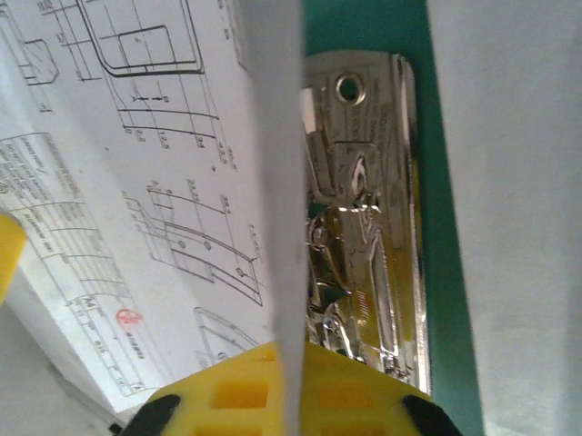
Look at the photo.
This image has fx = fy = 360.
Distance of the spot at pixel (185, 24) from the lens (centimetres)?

8.3 cm

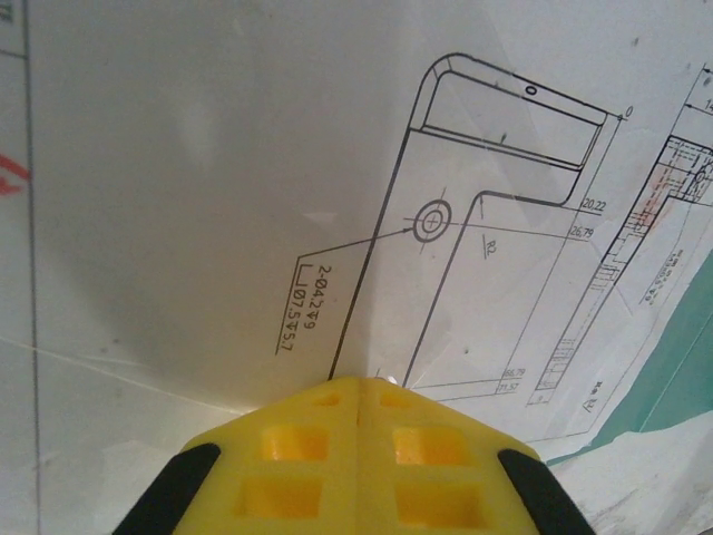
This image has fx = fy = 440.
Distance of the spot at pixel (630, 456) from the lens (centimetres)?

20.9 cm

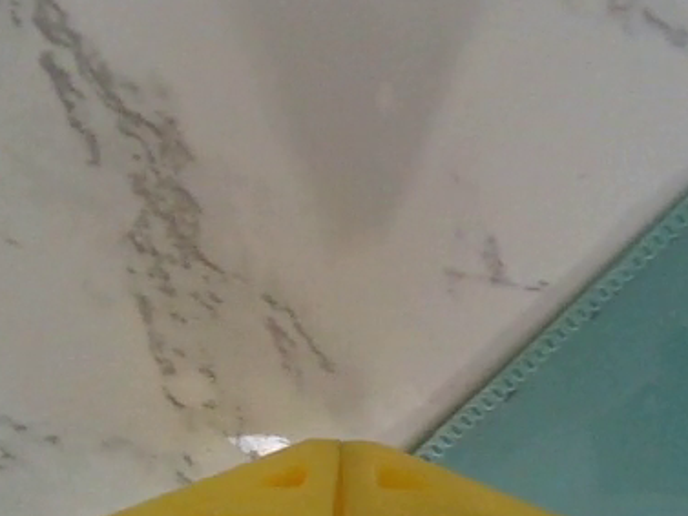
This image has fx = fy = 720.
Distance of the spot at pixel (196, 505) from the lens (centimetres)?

7.2 cm

